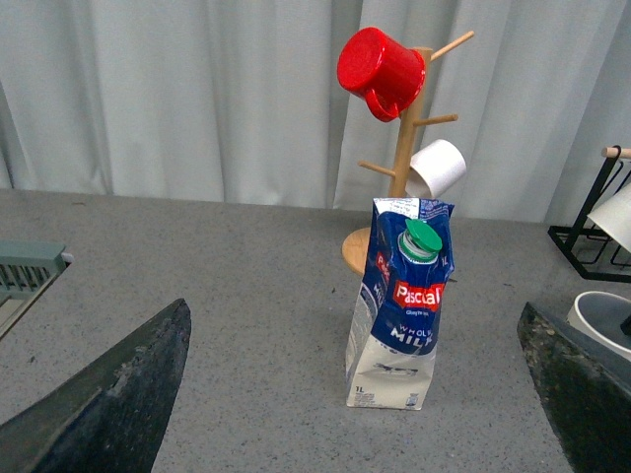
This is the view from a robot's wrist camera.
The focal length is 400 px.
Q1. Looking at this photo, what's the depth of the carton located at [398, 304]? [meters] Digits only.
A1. 0.290

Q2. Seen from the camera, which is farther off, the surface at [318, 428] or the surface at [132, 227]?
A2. surface at [132, 227]

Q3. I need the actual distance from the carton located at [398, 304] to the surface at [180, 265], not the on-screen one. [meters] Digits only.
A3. 0.367

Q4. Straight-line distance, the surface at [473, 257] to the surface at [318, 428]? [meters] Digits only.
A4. 0.379

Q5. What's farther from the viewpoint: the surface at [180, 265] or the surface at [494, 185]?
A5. surface at [494, 185]

